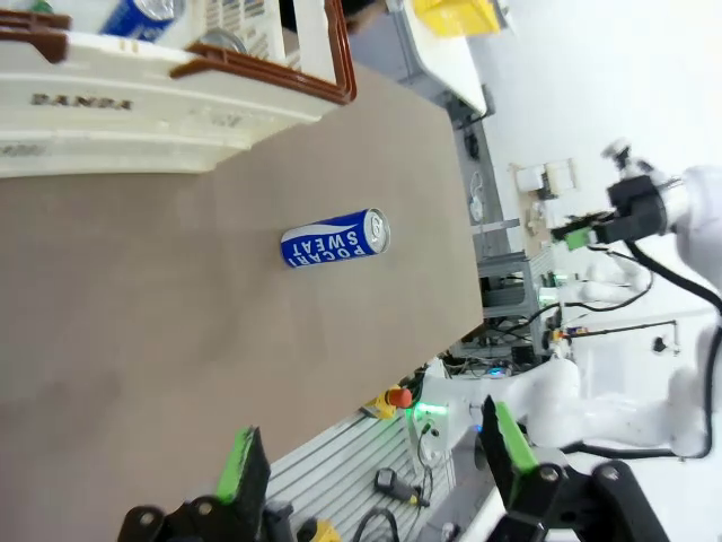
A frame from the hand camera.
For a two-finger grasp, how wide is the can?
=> 48 millimetres.
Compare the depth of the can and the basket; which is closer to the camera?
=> The basket.
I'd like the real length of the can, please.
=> 138 millimetres.
